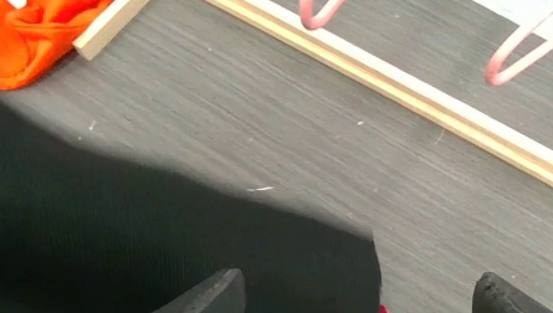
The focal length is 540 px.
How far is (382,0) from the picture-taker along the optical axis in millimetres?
630

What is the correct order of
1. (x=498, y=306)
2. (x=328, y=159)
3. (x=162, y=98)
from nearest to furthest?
(x=498, y=306) < (x=328, y=159) < (x=162, y=98)

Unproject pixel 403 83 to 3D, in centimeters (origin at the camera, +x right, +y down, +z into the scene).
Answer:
(12.6, -7.2, 53.0)

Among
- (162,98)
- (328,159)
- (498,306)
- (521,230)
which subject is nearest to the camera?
(498,306)

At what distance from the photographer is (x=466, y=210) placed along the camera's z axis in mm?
505

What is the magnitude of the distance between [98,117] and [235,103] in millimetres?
140

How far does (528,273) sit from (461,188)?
0.106 meters

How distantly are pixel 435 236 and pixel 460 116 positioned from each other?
12.1 cm

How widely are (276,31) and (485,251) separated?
0.323 meters

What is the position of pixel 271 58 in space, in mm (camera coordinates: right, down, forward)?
(-2, -104, 607)

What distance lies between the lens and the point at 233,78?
1.969ft

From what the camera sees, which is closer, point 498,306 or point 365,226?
point 498,306

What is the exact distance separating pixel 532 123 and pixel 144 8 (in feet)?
1.466

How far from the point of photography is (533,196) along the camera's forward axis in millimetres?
503

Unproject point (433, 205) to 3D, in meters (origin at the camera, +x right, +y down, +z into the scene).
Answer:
(0.154, 0.048, 0.511)

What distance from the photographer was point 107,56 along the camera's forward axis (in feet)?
2.063

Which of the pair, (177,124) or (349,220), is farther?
(177,124)

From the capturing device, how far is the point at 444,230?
0.498 meters

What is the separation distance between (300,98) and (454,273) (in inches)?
9.53

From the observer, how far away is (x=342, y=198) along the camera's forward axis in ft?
1.723

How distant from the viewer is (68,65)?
2.063 ft

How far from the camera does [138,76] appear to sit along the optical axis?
61.4cm
